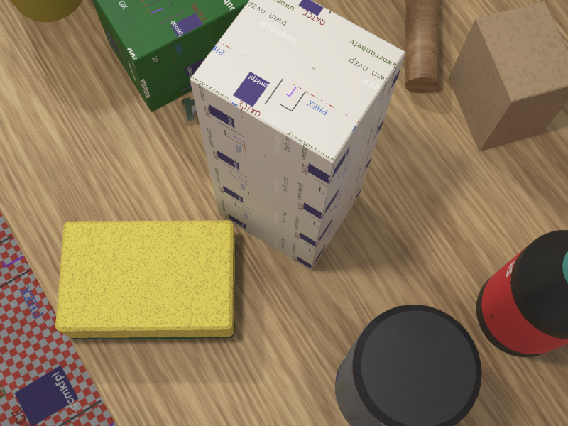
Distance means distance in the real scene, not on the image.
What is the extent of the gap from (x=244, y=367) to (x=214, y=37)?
0.223 meters

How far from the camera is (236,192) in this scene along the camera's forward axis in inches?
18.14

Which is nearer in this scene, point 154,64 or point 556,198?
point 154,64

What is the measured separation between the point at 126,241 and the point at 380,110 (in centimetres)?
19.6

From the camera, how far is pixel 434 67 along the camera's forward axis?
1.797 feet

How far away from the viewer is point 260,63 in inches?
13.69

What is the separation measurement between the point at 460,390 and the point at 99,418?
915 mm

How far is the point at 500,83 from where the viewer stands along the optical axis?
0.485 meters

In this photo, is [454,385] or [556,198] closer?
[454,385]

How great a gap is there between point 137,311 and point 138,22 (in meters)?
0.187

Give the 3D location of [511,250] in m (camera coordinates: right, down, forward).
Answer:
(0.159, 0.026, 0.530)

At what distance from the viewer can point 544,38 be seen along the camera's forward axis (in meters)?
0.490

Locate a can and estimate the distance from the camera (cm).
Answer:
[410, 370], 38.3 cm

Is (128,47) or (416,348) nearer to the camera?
(416,348)

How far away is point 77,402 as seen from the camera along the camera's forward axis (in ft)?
3.900

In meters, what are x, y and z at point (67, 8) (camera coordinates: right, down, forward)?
(-0.163, -0.154, 0.574)

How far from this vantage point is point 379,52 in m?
0.350

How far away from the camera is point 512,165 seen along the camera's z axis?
550mm
